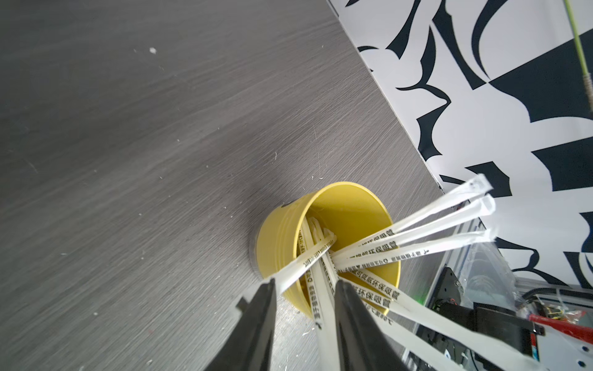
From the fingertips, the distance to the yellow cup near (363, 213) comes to 14.7 centimeters.
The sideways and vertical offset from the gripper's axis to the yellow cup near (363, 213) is 6.7 centimeters right and 4.6 centimeters down.
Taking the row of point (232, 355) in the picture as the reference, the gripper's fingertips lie above it.
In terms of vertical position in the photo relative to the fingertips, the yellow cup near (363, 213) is further up.
